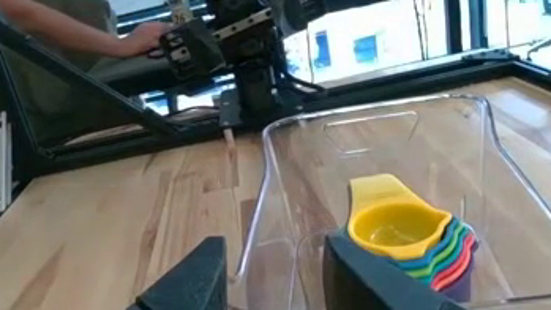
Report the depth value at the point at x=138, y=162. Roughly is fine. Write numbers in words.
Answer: seventy-three centimetres
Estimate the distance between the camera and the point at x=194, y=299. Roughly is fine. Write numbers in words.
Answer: seven centimetres
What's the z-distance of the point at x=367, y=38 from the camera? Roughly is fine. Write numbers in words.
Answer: two hundred ninety-four centimetres
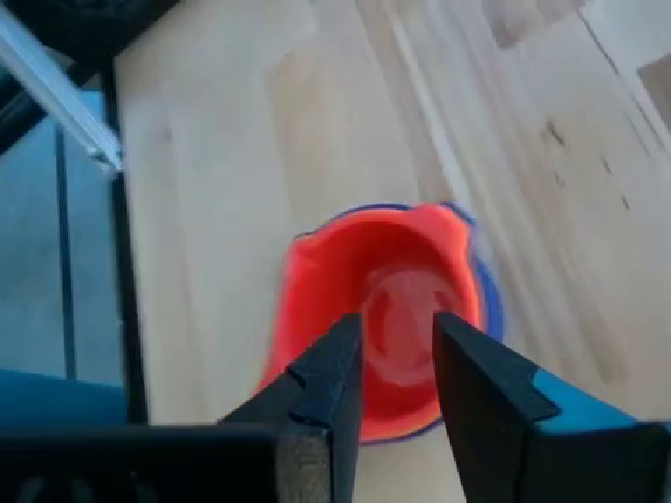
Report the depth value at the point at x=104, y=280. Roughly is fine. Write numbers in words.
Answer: one hundred seventy-six centimetres
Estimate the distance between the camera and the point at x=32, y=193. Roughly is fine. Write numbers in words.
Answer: two hundred twenty centimetres
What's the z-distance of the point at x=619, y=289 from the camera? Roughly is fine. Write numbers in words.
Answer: seventeen centimetres
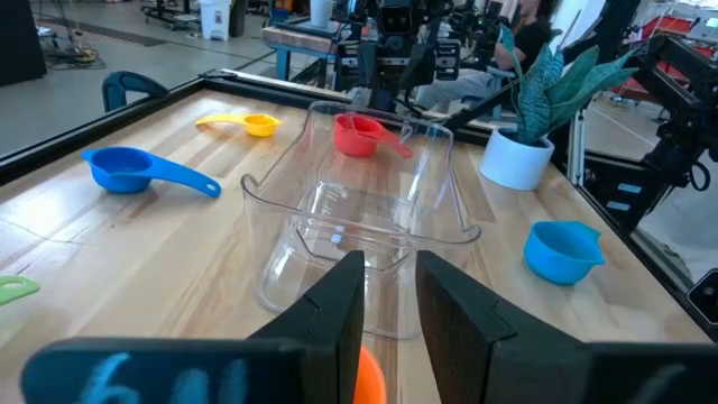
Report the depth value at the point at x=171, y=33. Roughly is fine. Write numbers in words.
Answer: four hundred eighty-six centimetres
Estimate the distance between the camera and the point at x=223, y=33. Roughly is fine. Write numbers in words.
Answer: four hundred seventy-eight centimetres
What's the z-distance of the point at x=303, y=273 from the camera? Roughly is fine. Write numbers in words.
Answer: thirty-four centimetres
